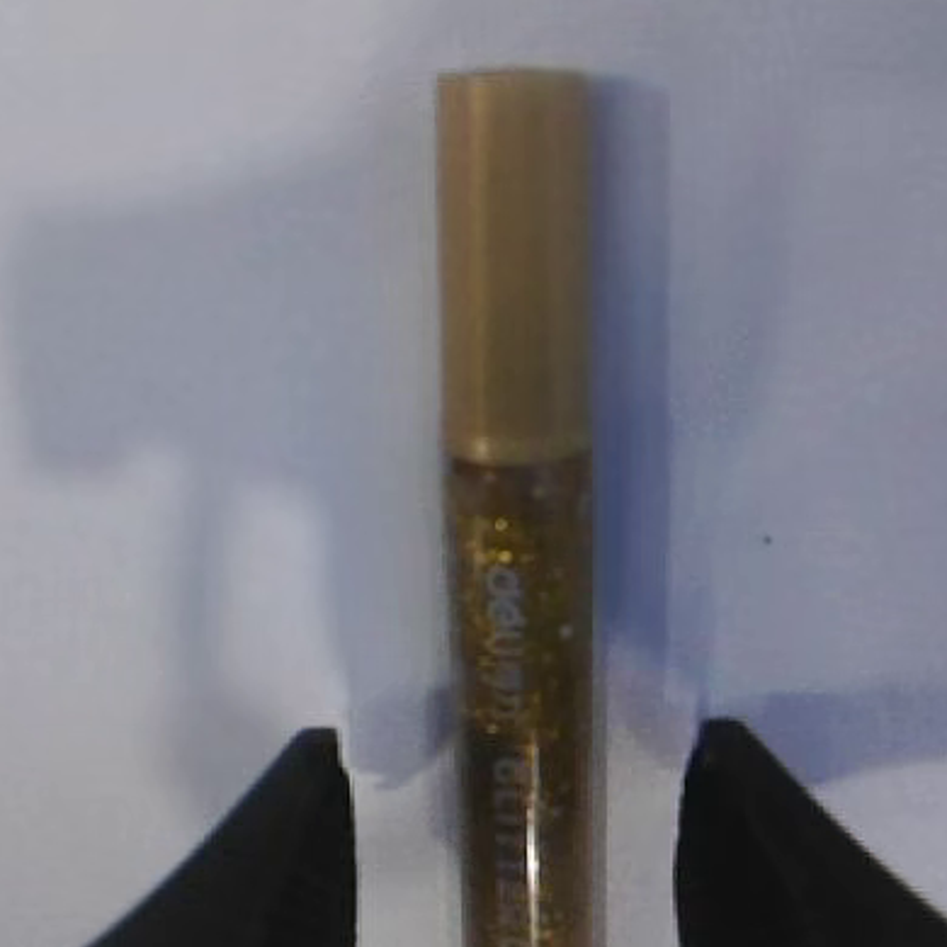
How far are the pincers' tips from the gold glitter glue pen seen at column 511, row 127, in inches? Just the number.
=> 2.4
